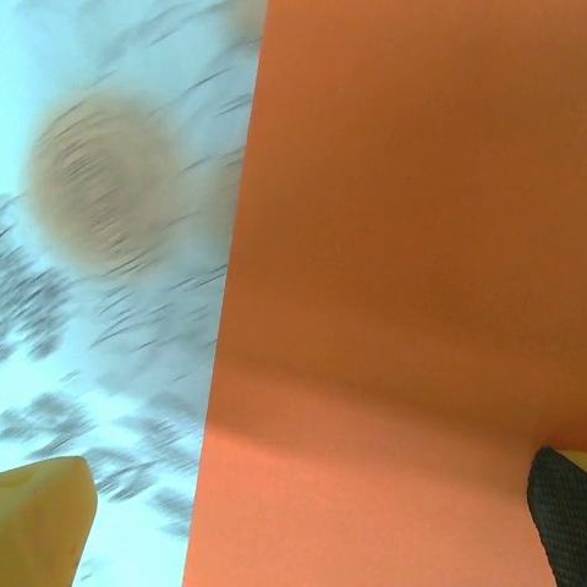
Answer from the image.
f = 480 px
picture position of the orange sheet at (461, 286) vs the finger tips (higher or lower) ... Higher.
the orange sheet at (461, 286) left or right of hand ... Right.
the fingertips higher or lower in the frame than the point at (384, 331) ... Lower.
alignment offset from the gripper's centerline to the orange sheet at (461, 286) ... Right by 3 centimeters, up by 3 centimeters.
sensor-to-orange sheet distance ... 9 centimeters.
